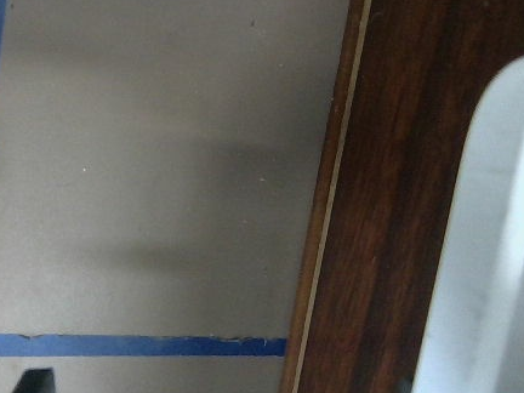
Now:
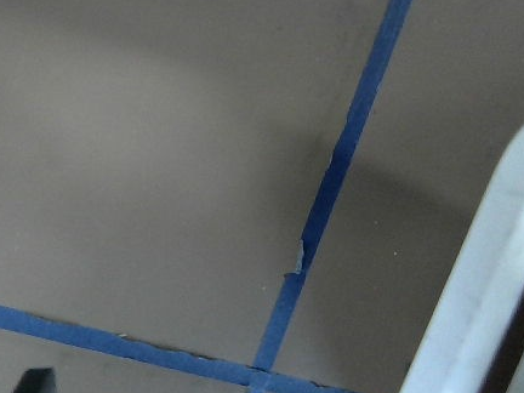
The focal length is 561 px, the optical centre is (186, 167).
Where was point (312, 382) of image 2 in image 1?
[19, 335]
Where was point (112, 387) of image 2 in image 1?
out of view
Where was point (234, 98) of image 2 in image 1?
out of view
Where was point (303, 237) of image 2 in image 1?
out of view
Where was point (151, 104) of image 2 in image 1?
out of view
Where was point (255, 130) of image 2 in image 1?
out of view
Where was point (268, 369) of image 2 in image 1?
out of view
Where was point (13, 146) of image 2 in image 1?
out of view
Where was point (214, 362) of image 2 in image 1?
out of view
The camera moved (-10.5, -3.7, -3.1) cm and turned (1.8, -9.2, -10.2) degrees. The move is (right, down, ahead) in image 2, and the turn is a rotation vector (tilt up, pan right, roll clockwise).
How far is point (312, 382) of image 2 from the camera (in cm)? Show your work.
Same point in image 1: (19, 335)
Lens distortion: small
With the camera's turn undone = (19, 335) rotated by (-1.8, 9.2, 10.2) degrees = (84, 324)
Shift in x = 84 - 312 = -228 px
Pixels from centre = 84 - 186 = -102 px
Depth = (focal length * move right - pixels from centre * move ahead) / shift = (561 * (-10.5) - (-102) * (-3.1)) / (-228) = (-5890.5 - 316.2) / (-228) = -6206.7 / (-228) = 27.2 cm
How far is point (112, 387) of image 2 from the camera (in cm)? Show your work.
Same point in image 1: out of view, so can't triangulate
Depth: about 25.8 cm
